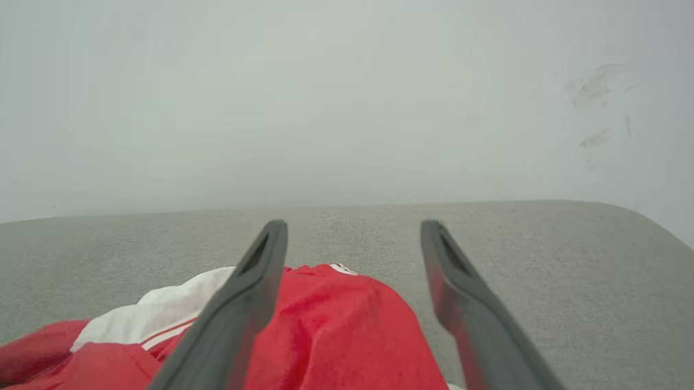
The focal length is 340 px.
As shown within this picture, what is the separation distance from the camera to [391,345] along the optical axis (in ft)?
0.692

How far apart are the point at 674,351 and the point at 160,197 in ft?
2.633

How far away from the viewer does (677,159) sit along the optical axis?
22.26 inches

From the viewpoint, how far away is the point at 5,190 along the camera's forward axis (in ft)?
2.438

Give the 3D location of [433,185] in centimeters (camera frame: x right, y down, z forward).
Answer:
(16.4, -1.8, 63.3)

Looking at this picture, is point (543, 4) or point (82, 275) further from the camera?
point (543, 4)

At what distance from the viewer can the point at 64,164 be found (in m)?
0.689

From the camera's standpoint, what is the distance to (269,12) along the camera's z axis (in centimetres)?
52.8

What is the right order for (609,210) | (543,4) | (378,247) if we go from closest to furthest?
(378,247) → (609,210) → (543,4)

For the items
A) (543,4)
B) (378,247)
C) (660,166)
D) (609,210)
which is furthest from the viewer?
(660,166)

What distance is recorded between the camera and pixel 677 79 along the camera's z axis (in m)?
0.511

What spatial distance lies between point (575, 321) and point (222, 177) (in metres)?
0.608

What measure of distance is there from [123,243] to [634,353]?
0.546 m

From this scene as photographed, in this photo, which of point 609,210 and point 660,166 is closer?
point 609,210

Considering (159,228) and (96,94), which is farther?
(96,94)

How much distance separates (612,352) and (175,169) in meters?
0.713

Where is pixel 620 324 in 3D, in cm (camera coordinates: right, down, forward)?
(22.4, 10.6, 25.9)

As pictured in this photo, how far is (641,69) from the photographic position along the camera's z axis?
51.2 cm

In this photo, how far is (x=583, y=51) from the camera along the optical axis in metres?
0.510

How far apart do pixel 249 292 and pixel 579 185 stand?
27.34 inches

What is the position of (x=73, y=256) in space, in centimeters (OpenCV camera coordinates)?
(-34.6, 7.8, 41.2)

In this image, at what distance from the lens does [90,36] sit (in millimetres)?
568

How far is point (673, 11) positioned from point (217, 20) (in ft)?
2.262
